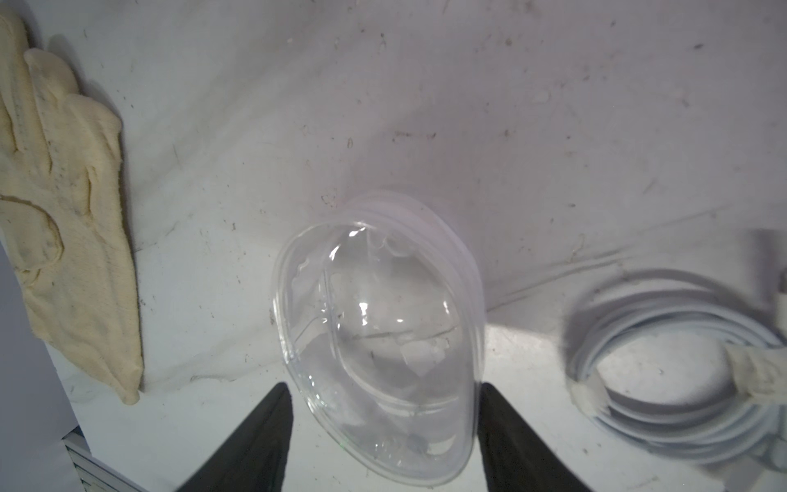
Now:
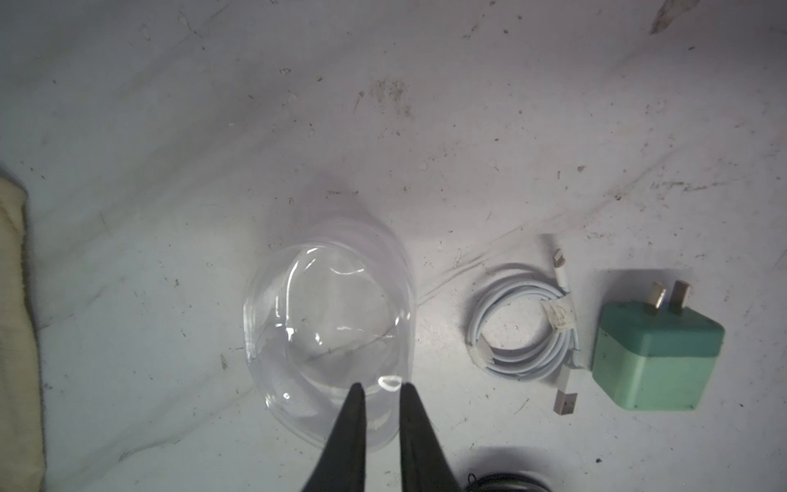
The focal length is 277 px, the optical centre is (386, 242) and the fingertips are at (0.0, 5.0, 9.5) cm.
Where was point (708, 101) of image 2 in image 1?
out of view
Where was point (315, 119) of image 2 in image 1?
[389, 26]
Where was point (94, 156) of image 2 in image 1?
[168, 82]
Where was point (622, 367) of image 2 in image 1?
out of view
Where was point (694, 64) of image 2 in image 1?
out of view
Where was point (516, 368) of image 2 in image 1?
[649, 432]
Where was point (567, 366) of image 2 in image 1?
[757, 461]
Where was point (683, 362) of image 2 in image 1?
out of view
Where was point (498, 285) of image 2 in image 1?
[643, 302]
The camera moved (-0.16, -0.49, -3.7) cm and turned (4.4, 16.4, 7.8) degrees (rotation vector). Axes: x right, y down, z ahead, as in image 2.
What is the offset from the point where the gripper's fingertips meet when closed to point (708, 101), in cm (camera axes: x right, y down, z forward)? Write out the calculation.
Same point in image 1: out of view, so can't triangulate
Depth by eye ~ 12.8 cm
Right of the camera ~ 14.9 cm
Down from the camera ~ -6.1 cm
From the fingertips = (right, down, depth) - fingertips = (14.9, -6.1, 12.8) - (0.0, 5.0, 9.5) = (14.9, -11.1, 3.3) cm
Would the fingertips close on that exact spot? no
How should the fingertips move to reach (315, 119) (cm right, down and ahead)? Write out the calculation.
Same point in image 1: (389, 26)
Lens distortion: small
With the camera's turn undone = (389, 26) rotated by (-4.4, -16.4, -7.8) degrees = (282, 55)
Disparity in y = 55 - 119 = -64 px
Pixels from centre = 55 - 242 = -187 px
Depth = (focal length * move down - pixels from centre * move ahead) / disparity = (277 * (-0.49) - (-187) * (-3.7)) / (-64) = (-135.73 - 691.9) / (-64) = -827.63 / (-64) = 12.9 cm
Right of the camera ~ -3.3 cm
Down from the camera ~ -5.4 cm
From the fingertips = (right, down, depth) - fingertips = (-3.3, -5.4, 12.9) - (0.0, 5.0, 9.5) = (-3.3, -10.4, 3.4) cm
Would the fingertips close on that exact spot? no
